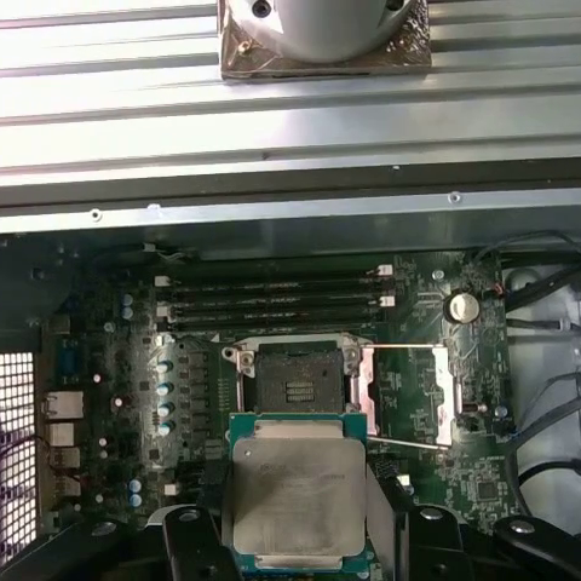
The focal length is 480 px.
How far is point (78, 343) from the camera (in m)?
0.329
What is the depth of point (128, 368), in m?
0.328
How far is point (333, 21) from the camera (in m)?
0.318
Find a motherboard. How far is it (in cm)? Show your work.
Position in the image: (165, 350)
Edge pixels: (43, 400), (509, 390)
Size in pixels = √((509 − 43)² + (400 − 390)²) = 466 px
Physical size ≈ 30.3 cm
Distance = focal length × physical size ÷ size in pixels = 480 × 30.3 ÷ 466 = 31.2 cm
